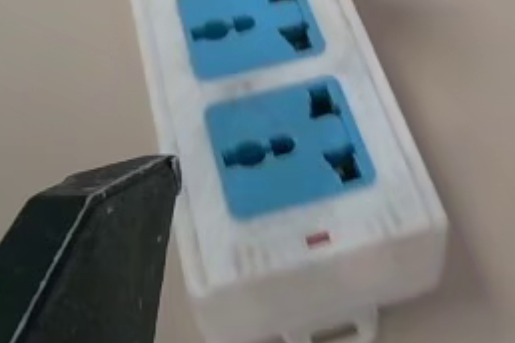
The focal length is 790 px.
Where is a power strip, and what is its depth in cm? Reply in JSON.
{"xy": [310, 224], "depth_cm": 17.2}
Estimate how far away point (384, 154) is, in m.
0.18
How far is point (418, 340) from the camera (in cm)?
18.4
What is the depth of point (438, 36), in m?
0.25
